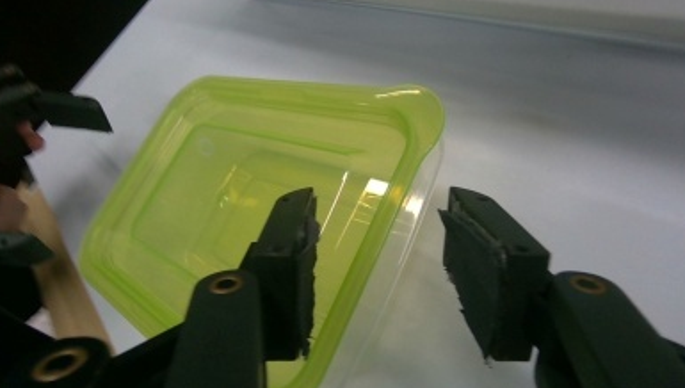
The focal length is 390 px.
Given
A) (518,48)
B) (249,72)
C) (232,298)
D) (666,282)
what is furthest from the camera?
(249,72)

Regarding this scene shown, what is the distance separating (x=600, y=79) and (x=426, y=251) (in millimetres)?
97

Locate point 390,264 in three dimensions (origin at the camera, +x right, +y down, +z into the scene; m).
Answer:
(0.020, 0.029, 0.160)

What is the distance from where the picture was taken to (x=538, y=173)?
147 millimetres

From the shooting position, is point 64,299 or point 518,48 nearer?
point 518,48

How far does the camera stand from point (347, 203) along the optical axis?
0.183 metres

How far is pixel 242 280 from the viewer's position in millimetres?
72

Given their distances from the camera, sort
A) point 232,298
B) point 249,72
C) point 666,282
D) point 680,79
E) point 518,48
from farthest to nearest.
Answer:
point 249,72
point 518,48
point 680,79
point 666,282
point 232,298

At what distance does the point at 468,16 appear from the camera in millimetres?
192

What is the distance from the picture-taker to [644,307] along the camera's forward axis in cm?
11.4

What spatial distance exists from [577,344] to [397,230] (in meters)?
0.109

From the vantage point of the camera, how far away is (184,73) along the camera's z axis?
0.325 meters

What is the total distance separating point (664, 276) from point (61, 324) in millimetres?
345

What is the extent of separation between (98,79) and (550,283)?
479mm

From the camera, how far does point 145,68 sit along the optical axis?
1.211 feet

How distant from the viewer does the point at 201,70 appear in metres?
0.313

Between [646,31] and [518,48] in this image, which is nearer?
[646,31]

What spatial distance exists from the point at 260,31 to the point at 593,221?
25.9 centimetres

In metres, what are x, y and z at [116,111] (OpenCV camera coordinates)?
(-0.208, -0.076, 0.357)

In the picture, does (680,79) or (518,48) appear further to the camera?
(518,48)

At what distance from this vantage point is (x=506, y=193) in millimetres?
149

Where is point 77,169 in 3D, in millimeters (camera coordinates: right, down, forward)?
(-232, -21, 340)

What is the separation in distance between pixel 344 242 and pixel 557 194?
89 mm
